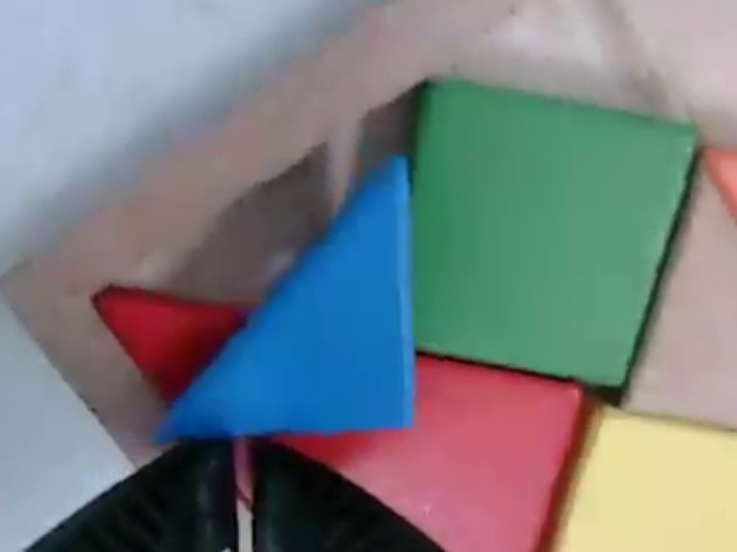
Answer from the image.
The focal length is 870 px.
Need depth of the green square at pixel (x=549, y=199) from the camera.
11 cm.
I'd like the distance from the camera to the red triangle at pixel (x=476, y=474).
12 cm.
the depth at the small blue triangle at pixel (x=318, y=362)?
11 cm.
